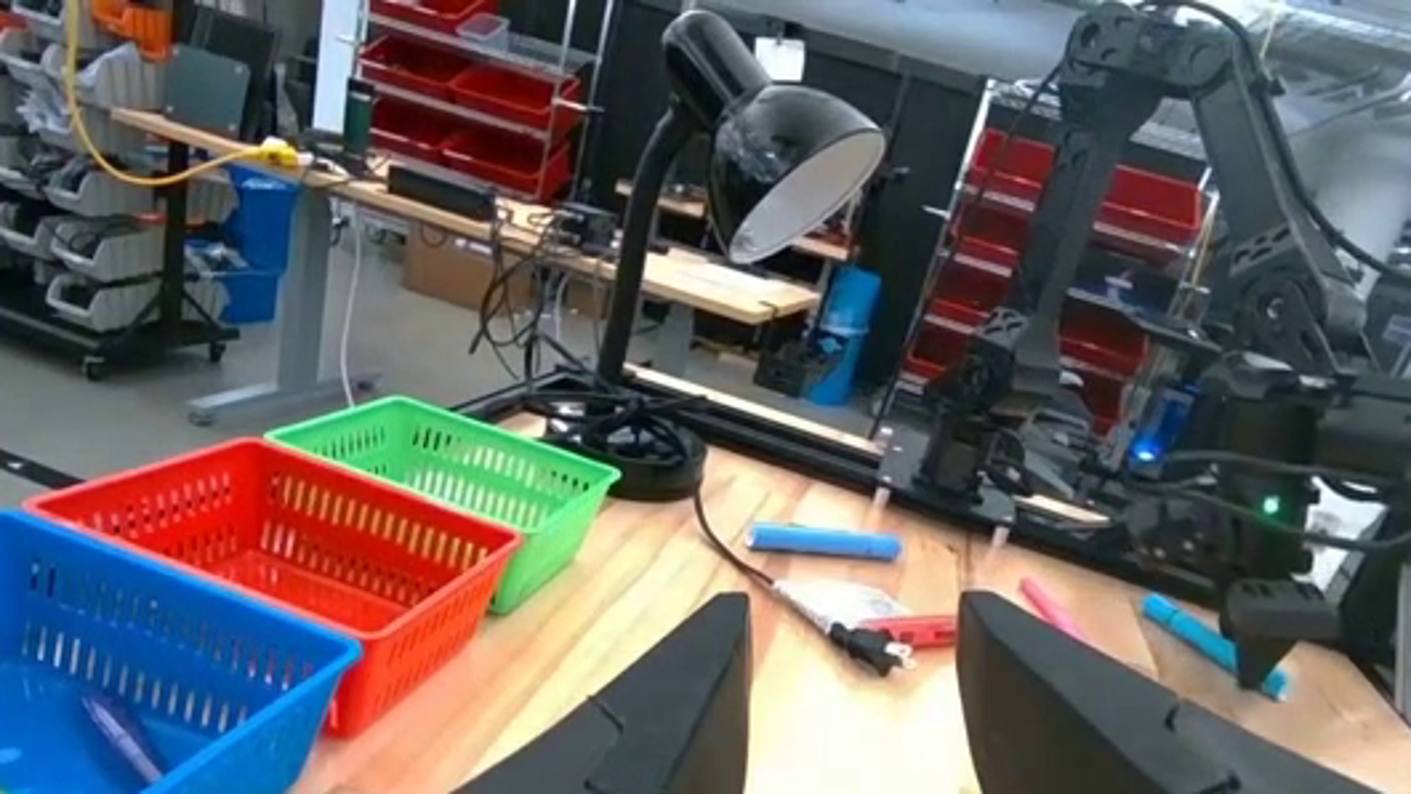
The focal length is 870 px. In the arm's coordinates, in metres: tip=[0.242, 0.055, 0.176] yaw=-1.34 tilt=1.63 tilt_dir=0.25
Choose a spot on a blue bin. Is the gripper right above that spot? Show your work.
Blue bin: at (62, 616)
Going straight down, the gripper lands: below the picture
Offset right in the picture ≈ -0.244 m
Offset up in the picture ≈ 0.189 m
Picture right, in the arm's axes = (cos(yaw), sin(yaw)) = (cos(-1.34), sin(-1.34)) = (0.229, -0.973)
Picture up, in the arm's axes = (-sin(yaw), cos(yaw)) = (0.973, 0.229)
Move = offset right × picture right + offset up × picture up = -0.244 × (0.229, -0.973) + 0.189 × (0.973, 0.229) = (0.128, 0.281) m
New position = tip + move = (0.242, 0.055) + (0.128, 0.281) = (0.370, 0.336) m
Distance to move = √(0.128² + 0.281²) = 0.309 m
Lined up (within 0.02 m)? 0.309 ≥ 0.02, so no
